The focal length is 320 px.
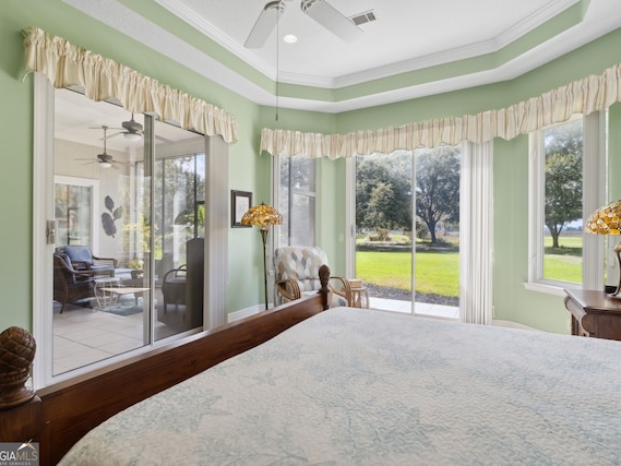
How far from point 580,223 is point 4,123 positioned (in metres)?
4.63

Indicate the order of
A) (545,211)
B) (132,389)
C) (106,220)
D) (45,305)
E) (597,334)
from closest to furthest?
(132,389) < (597,334) < (45,305) < (106,220) < (545,211)

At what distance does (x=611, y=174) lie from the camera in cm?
260

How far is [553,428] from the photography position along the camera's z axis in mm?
789

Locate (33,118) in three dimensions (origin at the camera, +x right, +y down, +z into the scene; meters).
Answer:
(-1.86, -0.77, 2.20)

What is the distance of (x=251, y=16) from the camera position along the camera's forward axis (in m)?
2.87

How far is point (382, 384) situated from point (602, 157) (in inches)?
120

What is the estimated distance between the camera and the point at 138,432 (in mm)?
787

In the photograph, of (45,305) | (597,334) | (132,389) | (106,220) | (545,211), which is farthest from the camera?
(545,211)

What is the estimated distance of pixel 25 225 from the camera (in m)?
2.18

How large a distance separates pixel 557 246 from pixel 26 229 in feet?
15.0

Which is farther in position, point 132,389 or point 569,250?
point 569,250

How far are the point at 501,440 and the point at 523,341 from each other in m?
0.87

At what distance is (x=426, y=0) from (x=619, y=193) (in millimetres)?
2235

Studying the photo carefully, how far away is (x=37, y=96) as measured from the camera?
2.22 meters

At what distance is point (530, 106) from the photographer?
315 centimetres

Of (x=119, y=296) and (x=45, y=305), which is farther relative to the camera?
(x=119, y=296)

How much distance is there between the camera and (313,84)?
411cm

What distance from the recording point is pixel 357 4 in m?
2.70

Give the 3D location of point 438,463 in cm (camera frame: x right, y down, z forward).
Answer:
(27, 49, 67)

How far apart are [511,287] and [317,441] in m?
3.58

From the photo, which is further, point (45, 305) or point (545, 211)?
point (545, 211)

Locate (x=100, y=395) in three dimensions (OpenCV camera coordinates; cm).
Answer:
(-62, 48, 97)
